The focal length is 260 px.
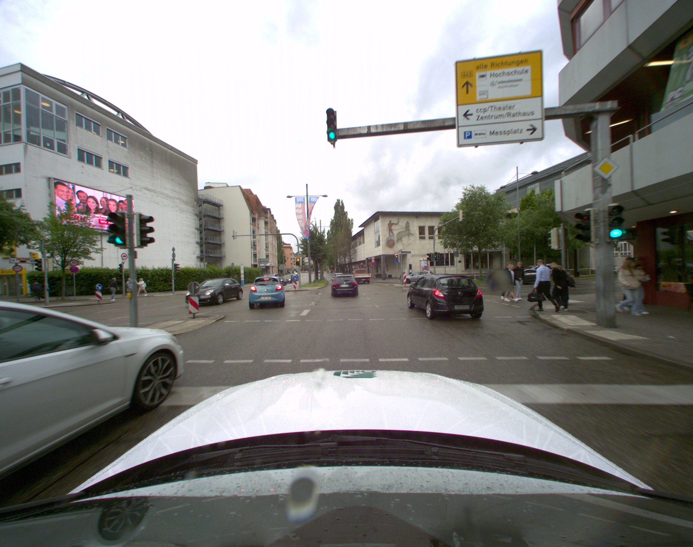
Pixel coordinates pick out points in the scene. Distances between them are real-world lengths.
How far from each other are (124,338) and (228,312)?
8.99 meters

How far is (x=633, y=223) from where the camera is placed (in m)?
10.1

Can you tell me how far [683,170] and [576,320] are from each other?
4.03 meters

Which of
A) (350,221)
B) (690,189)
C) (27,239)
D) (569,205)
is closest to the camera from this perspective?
(690,189)

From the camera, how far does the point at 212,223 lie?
60.0 m

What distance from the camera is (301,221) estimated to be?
1160 inches

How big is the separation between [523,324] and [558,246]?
17.7ft

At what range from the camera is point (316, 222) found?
33398 mm

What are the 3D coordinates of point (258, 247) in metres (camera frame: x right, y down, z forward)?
(-22.28, -5.76, 62.02)

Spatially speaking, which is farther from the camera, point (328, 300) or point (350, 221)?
point (350, 221)

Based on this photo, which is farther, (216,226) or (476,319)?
(216,226)

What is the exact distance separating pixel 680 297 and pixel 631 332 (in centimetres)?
494

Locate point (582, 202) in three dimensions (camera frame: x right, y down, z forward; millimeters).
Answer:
(7381, -2196, 8264)

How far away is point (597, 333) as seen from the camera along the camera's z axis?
19.1 feet

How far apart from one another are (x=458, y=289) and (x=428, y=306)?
3.84 feet

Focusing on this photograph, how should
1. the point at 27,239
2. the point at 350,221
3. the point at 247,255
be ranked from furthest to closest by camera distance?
1. the point at 350,221
2. the point at 247,255
3. the point at 27,239

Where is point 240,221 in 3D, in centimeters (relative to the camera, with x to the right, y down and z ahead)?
(-2523, -1135, 5912)

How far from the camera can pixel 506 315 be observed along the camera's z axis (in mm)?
8856

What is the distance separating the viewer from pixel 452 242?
2576cm

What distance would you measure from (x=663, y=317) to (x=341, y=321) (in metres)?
8.91

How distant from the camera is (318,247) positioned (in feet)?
105

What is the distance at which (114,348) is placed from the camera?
2590 mm

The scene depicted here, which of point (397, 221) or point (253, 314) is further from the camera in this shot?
point (397, 221)
